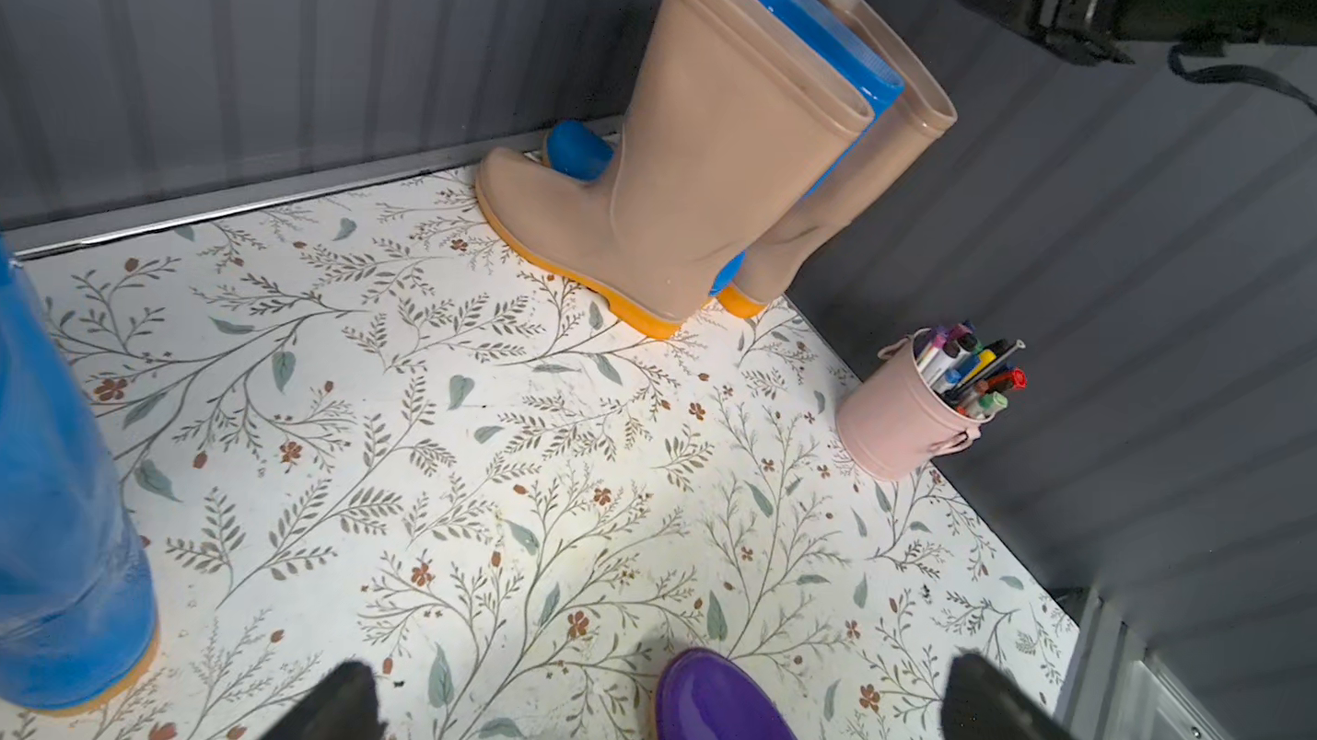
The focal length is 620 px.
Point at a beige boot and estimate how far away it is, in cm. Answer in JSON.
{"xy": [745, 116], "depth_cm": 43.2}
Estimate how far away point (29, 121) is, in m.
0.385
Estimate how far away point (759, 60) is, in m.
0.412
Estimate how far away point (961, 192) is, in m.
0.607
